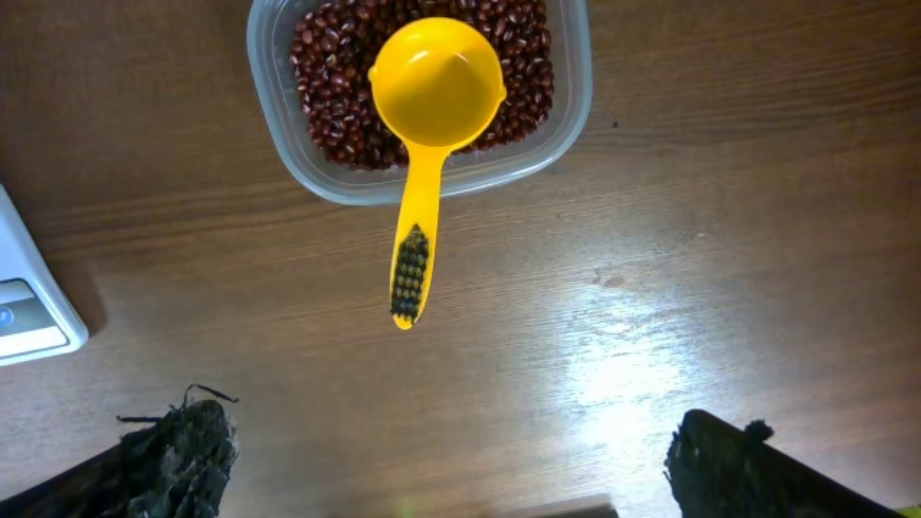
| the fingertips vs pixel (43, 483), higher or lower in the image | Higher. |
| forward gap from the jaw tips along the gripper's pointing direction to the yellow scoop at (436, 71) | 183 millimeters. |
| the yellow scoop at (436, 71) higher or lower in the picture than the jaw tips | Higher. |
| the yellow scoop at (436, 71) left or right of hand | Left. |
